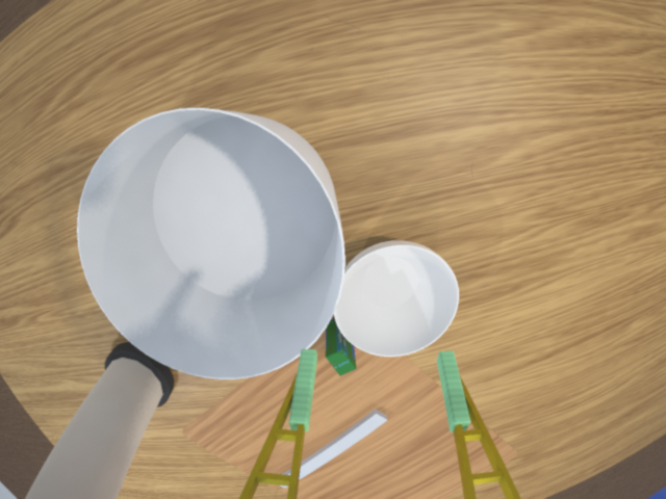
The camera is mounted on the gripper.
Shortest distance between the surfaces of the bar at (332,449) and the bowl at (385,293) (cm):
12.0cm
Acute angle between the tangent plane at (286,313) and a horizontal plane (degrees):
89 deg
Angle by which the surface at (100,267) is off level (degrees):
89 deg
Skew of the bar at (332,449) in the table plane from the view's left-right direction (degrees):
49 deg
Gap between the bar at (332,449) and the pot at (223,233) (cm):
18.7cm
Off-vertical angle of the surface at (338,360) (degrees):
90 deg
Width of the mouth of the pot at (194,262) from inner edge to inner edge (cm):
17.6cm
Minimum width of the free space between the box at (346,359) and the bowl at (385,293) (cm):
0.5cm
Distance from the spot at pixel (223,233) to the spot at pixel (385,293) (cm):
16.3cm
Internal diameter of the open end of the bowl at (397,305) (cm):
10.6cm
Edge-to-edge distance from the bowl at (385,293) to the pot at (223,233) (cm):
1.2cm
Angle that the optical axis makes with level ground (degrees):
70 deg
